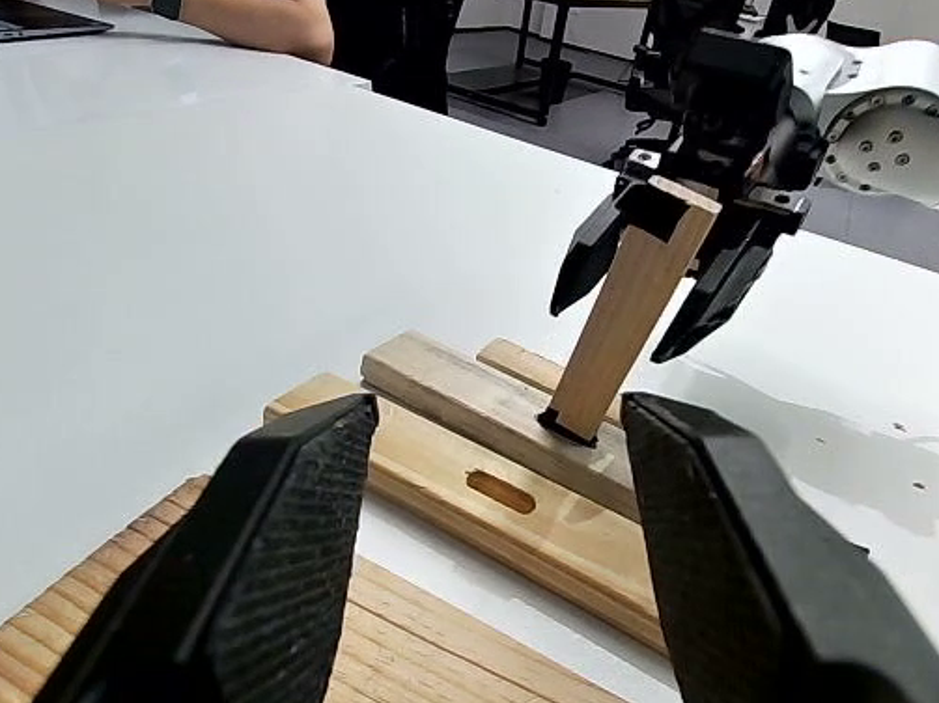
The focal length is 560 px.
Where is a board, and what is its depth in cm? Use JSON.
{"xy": [536, 528], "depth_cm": 22.3}
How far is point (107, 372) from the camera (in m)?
0.28
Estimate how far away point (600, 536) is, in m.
0.22
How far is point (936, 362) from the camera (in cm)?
42.2
